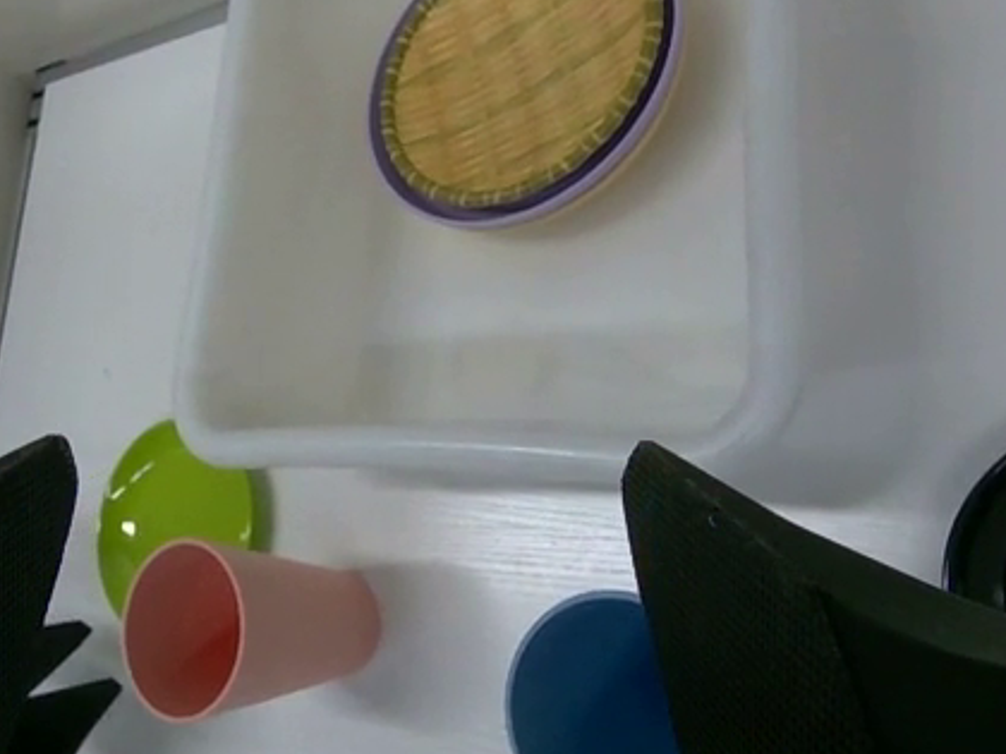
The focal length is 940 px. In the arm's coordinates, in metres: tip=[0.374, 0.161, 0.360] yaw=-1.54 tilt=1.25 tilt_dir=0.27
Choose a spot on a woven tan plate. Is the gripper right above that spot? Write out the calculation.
Woven tan plate: pixel (523, 58)
Going straight down, the gripper lands at: (836, 569)
Gap right in the image ≈ -0.121 m
Gap up in the image ≈ 0.287 m
Image right, in the arm's axes = (cos(yaw), sin(yaw)) = (cos(-1.54), sin(-1.54)) = (0.031, -1.000)
Image up, in the arm's axes = (-sin(yaw), cos(yaw)) = (1.000, 0.031)
Move = gap right * image right + gap up * image up = -0.121 * (0.031, -1.000) + 0.287 * (1.000, 0.031) = (0.283, 0.130) m
New position = tip + move = (0.374, 0.161) + (0.283, 0.130) = (0.657, 0.291) m
Distance to move = sqrt(0.283^2 + 0.130^2) = 0.311 m
Lined up (within 0.02 m)? 0.311 >= 0.02, so no
